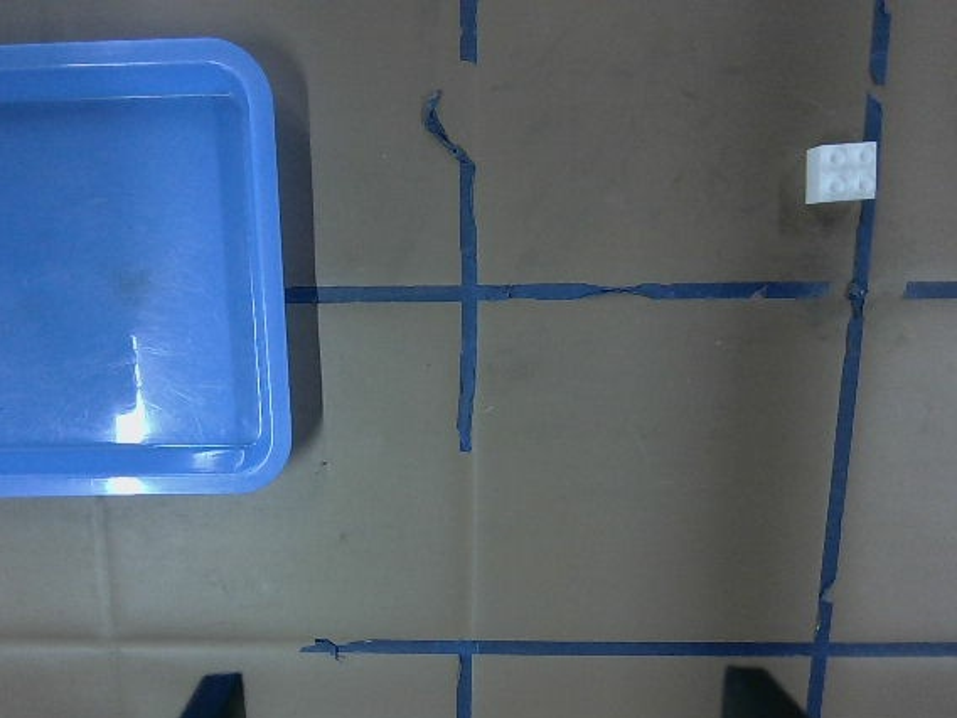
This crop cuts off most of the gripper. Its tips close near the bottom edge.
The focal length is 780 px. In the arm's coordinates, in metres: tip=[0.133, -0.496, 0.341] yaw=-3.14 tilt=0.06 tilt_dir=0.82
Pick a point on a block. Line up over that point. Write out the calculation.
Block: at (839, 167)
Going straight down, the gripper lands at: (464, 421)
Offset right in the picture ≈ 0.214 m
Offset up in the picture ≈ 0.150 m
Picture right, in the arm's axes = (cos(yaw), sin(yaw)) = (cos(-3.14), sin(-3.14)) = (-1.000, -0.002)
Picture up, in the arm's axes = (-sin(yaw), cos(yaw)) = (0.002, -1.000)
Move = offset right * picture right + offset up * picture up = 0.214 * (-1.000, -0.002) + 0.150 * (0.002, -1.000) = (-0.214, -0.150) m
Goal = tip + move = (0.133, -0.496) + (-0.214, -0.150) = (-0.081, -0.646) m
Distance to move = sqrt((-0.214)^2 + (-0.150)^2) = 0.261 m
Lined up to begin with (within 0.02 m)? 0.261 >= 0.02, so no
